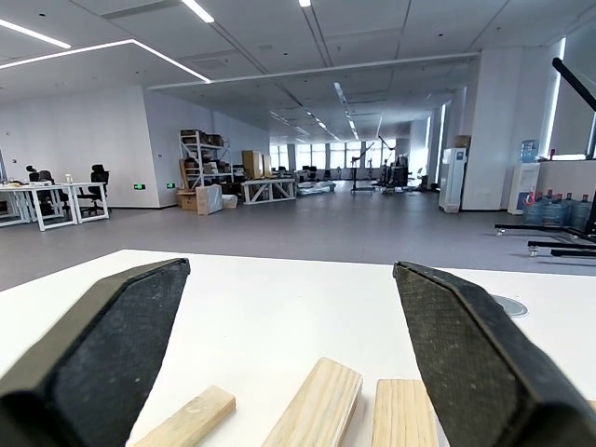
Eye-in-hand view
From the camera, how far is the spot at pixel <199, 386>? Somewhere near 0.233 m.
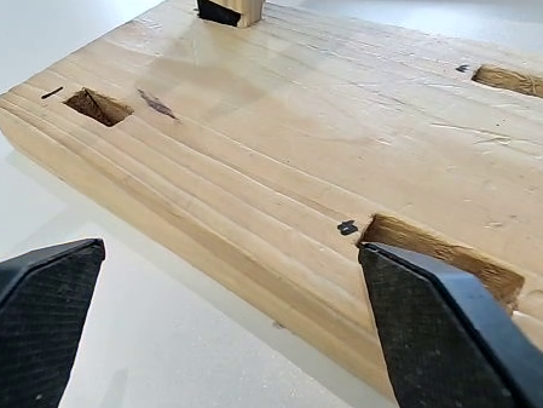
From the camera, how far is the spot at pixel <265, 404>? Somewhere near 0.101 m.
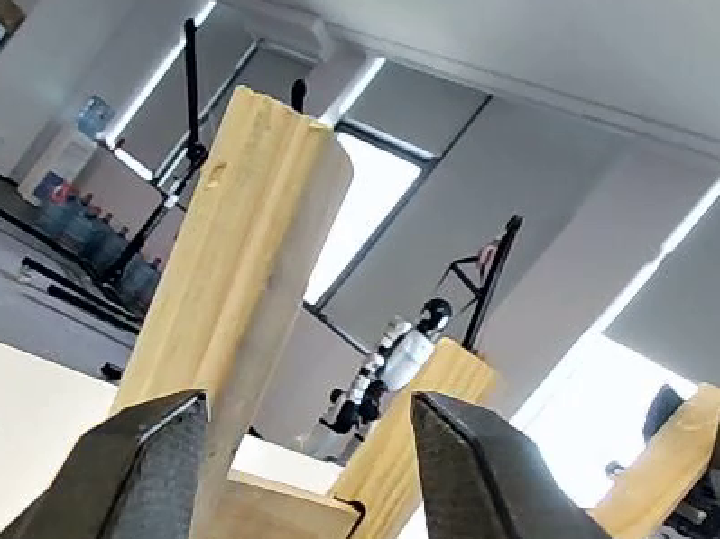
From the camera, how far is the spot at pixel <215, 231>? Somewhere near 0.129 m.
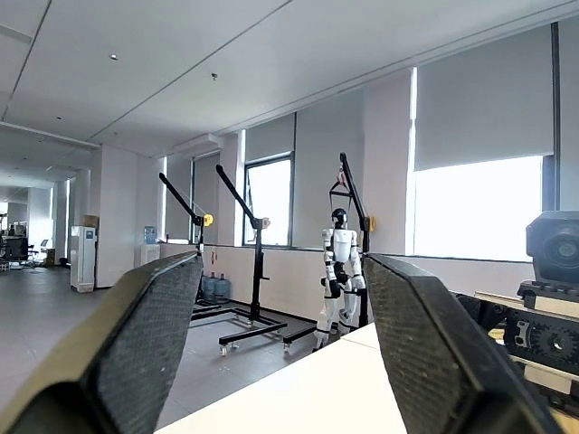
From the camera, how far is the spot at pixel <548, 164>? Somewhere near 1.920 m.
